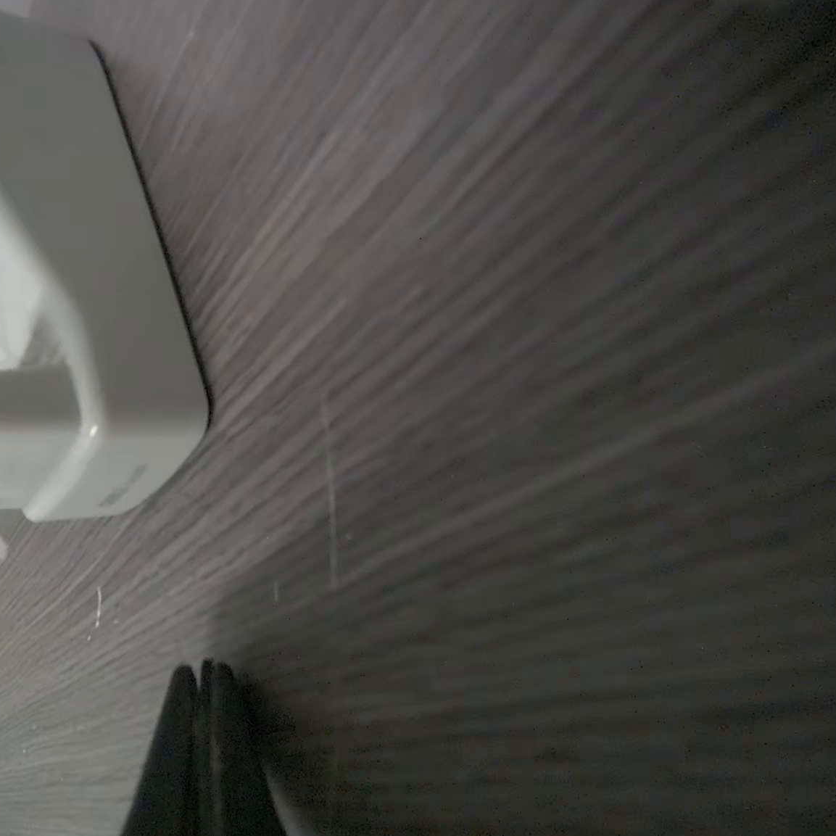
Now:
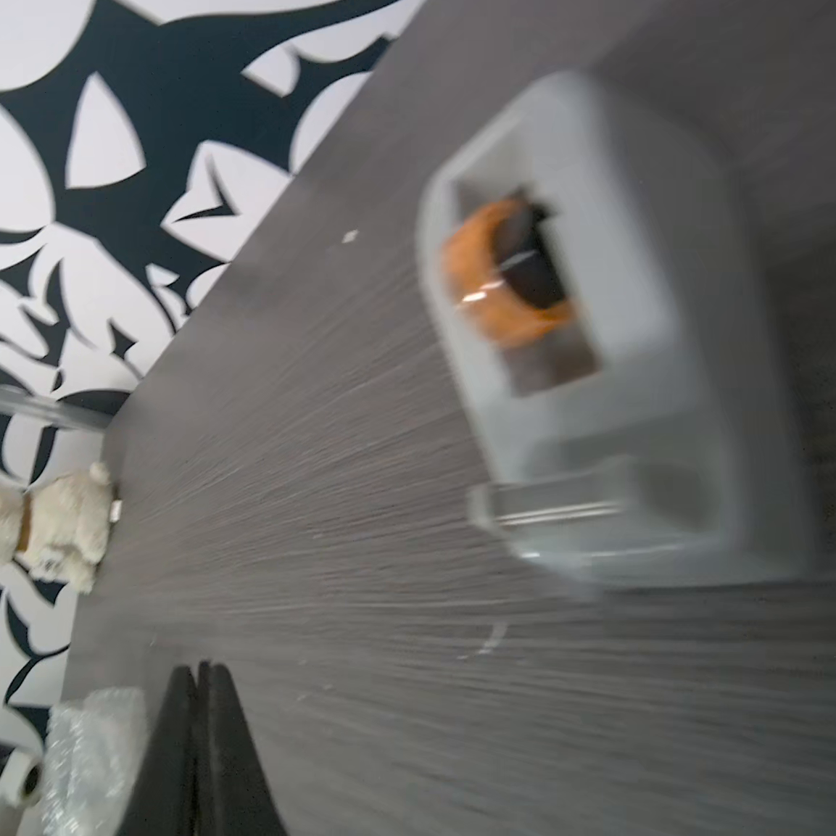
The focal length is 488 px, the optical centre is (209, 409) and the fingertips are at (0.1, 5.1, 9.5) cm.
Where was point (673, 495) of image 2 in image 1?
[39, 400]
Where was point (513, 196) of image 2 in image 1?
out of view
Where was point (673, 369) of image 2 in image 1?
[22, 267]
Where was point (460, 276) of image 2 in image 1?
out of view
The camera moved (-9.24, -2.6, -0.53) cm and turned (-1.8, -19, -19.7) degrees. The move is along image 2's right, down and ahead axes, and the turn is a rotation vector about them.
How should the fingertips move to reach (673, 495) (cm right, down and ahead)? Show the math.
Match in image 1: (39, 400)
Lens distortion: small
Corrected for the turn = (39, 400) rotated by (1.8, 19, 19.7) degrees = (219, 359)
Parallax in x = 219 - 673 = -454 px
Pixels from centre = 219 - 209 = 10 px
Depth = (focal length · move right - pixels from centre · move ahead) / parallax = (488 · (-9.24) - 10 · (-0.53)) / (-454) = (-4509.12 - (-5.3)) / (-454) = -4503.82 / (-454) = 9.9 cm
Right of the camera ≈ 9.5 cm
Down from the camera ≈ 1.6 cm
Offset = (right, down, depth) - fingertips = (9.5, 1.6, 9.9) - (0.1, 5.1, 9.5) = (9.4, -3.5, 0.4) cm
Between the fingers? no
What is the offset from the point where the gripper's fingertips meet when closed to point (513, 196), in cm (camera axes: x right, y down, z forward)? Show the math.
Match in image 1: out of view, so can't triangulate
Estimated depth ≈ 13.1 cm
Right of the camera ≈ 8.2 cm
Down from the camera ≈ -5.4 cm
Offset = (right, down, depth) - fingertips = (8.2, -5.4, 13.1) - (0.1, 5.1, 9.5) = (8.1, -10.5, 3.6) cm
Between the fingers? no
